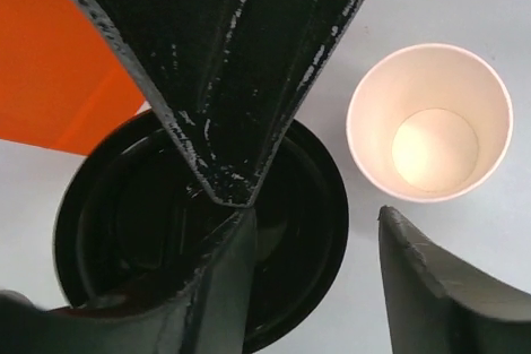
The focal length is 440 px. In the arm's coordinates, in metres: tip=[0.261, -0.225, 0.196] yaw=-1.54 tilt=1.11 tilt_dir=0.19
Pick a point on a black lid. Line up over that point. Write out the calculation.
Black lid: at (135, 206)
Where the gripper would land: (317, 220)
Error right in the picture ~ -0.052 m
Error up in the picture ~ 0.004 m
Picture right, in the arm's axes = (cos(yaw), sin(yaw)) = (cos(-1.54), sin(-1.54)) = (0.031, -1.000)
Picture up, in the arm's axes = (-sin(yaw), cos(yaw)) = (1.000, 0.031)
Move = error right * picture right + error up * picture up = -0.052 * (0.031, -1.000) + 0.004 * (1.000, 0.031) = (0.002, 0.052) m
Goal = tip + move = (0.261, -0.225) + (0.002, 0.052) = (0.263, -0.173) m
Length of the move = sqrt(0.002**2 + 0.052**2) = 0.052 m
Lined up already (within 0.02 m)? 0.052 >= 0.02, so no
